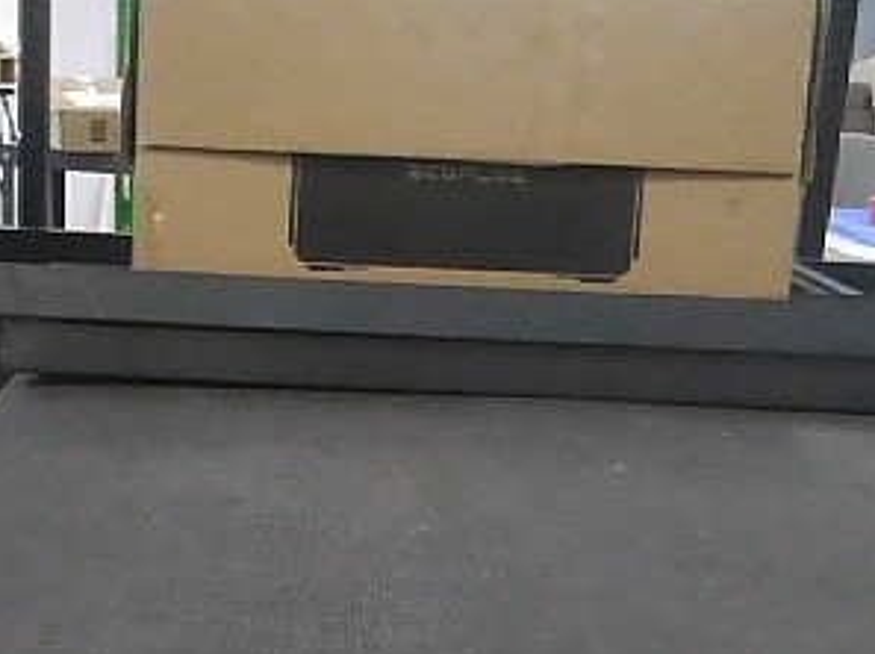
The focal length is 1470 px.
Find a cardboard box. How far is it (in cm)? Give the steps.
Pixel: (434, 125)
Edges: (135, 114), (803, 141)
Size in the image = sqrt((803 - 135)**2 + (141 - 114)**2) = 669 px
Physical size ~ 45.9 cm
Distance = focal length * physical size / size in the image = 1470 * 45.9 / 669 = 100.9 cm
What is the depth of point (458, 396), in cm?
102.8
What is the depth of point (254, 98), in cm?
101.1
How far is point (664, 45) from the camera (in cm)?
99.2
